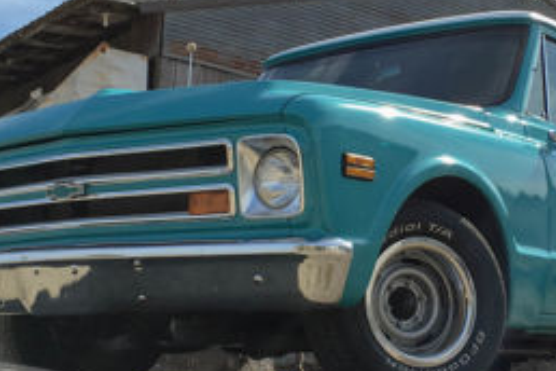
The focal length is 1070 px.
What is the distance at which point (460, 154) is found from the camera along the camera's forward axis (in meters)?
4.23

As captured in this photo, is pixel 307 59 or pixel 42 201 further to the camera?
pixel 307 59

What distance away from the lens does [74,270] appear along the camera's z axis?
400cm

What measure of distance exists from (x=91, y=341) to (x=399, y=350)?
5.73 feet

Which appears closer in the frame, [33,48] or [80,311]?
[80,311]

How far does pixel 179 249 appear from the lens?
12.5 feet

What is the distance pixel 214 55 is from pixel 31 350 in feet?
32.4

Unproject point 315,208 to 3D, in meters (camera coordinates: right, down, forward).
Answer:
(0.13, 0.08, 3.72)

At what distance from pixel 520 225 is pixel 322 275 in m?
1.19

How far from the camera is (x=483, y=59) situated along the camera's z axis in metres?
4.87

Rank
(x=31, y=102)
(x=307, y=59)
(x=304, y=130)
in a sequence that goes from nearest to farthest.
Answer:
(x=304, y=130), (x=307, y=59), (x=31, y=102)

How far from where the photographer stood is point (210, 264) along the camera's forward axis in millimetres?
3748

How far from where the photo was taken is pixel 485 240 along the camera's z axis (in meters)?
4.31

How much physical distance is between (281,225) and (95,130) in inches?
34.6

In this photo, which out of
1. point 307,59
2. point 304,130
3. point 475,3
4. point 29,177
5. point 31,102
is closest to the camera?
point 304,130

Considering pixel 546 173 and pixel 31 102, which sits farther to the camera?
pixel 31 102

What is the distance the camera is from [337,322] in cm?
387

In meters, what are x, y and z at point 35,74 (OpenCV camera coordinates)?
(-3.54, -1.64, 16.11)

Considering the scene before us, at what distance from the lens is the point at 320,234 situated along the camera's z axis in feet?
12.2

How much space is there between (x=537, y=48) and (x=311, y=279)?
6.48 ft

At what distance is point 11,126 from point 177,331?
43.1 inches

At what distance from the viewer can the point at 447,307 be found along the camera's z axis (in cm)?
422

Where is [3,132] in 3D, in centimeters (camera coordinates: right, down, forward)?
(-112, -22, 453)
